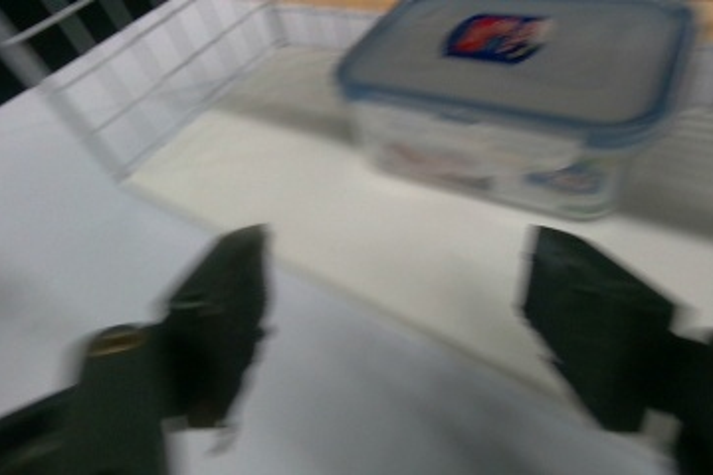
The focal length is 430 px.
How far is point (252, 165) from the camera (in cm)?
23.4
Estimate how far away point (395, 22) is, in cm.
19.7
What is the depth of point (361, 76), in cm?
17.4
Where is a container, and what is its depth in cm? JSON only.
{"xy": [513, 94], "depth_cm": 14.6}
